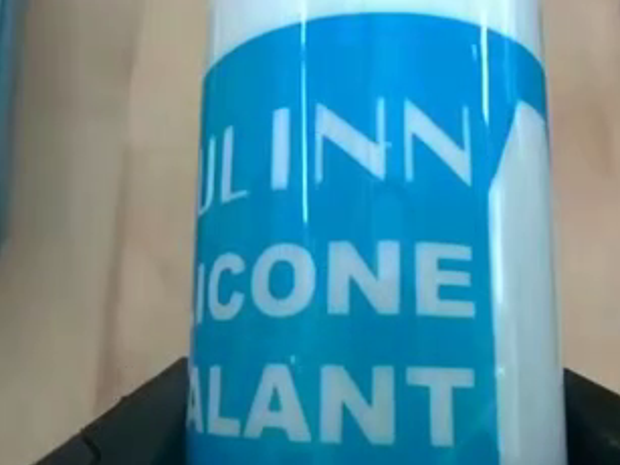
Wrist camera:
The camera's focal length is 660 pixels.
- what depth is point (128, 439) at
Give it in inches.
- 2.8in
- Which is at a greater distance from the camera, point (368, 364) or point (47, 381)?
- point (47, 381)
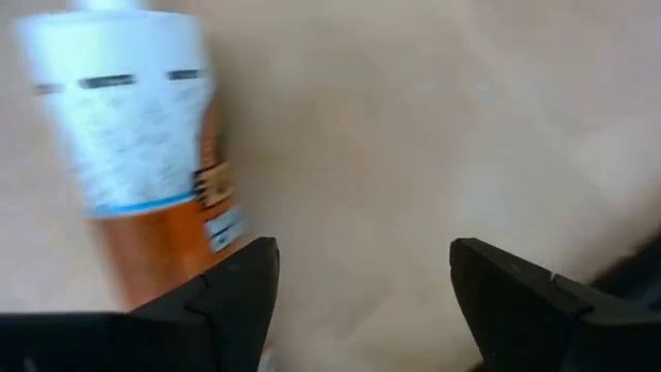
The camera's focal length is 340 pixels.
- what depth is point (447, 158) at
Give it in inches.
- 6.0in
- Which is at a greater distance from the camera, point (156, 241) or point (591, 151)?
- point (591, 151)
